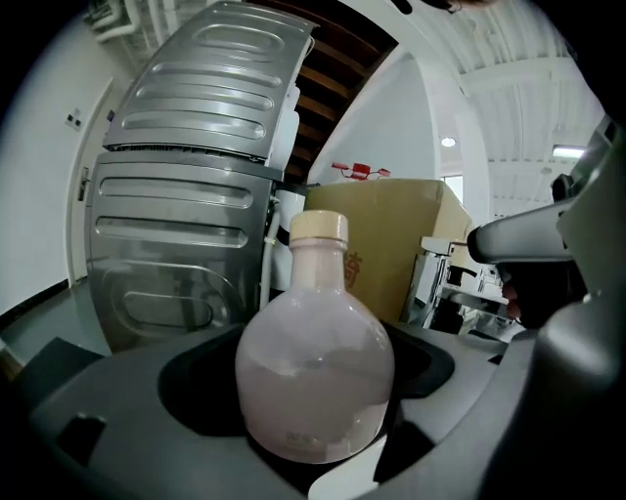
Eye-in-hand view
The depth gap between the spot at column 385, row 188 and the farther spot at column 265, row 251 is 0.076m.
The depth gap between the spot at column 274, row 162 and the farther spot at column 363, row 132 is 0.725m.
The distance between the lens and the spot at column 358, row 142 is 1.155m.
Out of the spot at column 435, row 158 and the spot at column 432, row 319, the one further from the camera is the spot at column 435, row 158.
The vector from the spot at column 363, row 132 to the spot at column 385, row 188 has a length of 1.280m.
